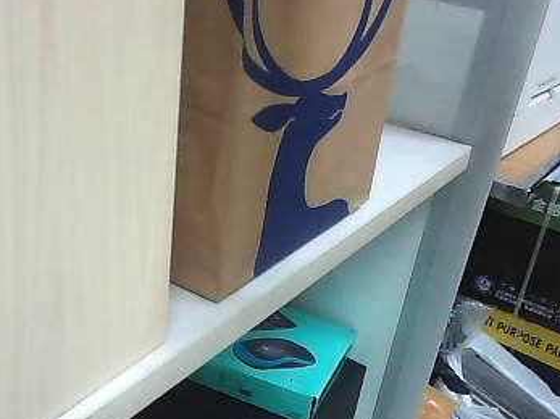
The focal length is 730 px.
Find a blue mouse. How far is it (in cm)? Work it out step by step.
Location: (259, 352)
Opposite edges: (234, 352), (310, 352)
Span in the image = 310 - 234 = 76 px
Actual span: about 9.1 cm
Distance = focal length * actual span / span in the image = 730 * 9.1 / 76 = 87.4 cm
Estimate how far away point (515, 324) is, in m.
1.544
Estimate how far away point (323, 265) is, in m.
0.535
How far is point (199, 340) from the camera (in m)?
0.430
